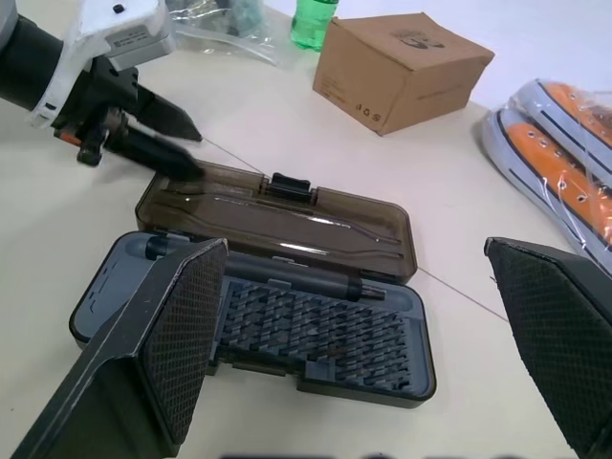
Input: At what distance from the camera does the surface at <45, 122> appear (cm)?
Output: 23.2
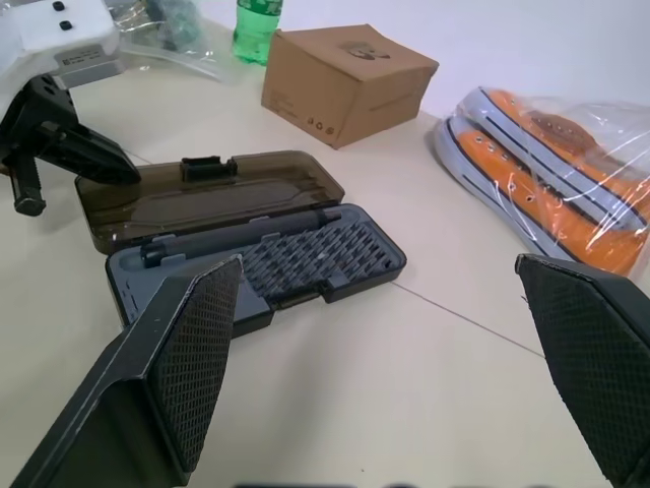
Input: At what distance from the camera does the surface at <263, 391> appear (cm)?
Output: 21.7
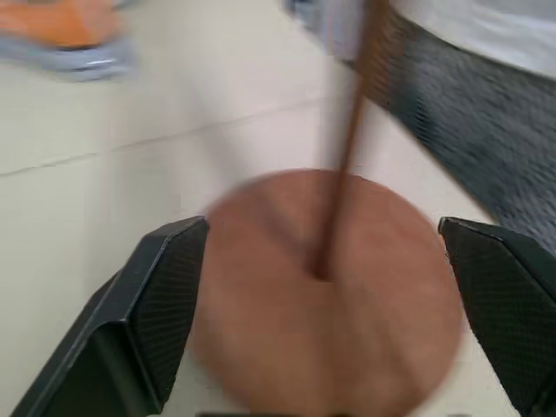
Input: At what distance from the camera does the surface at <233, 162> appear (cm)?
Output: 23.3
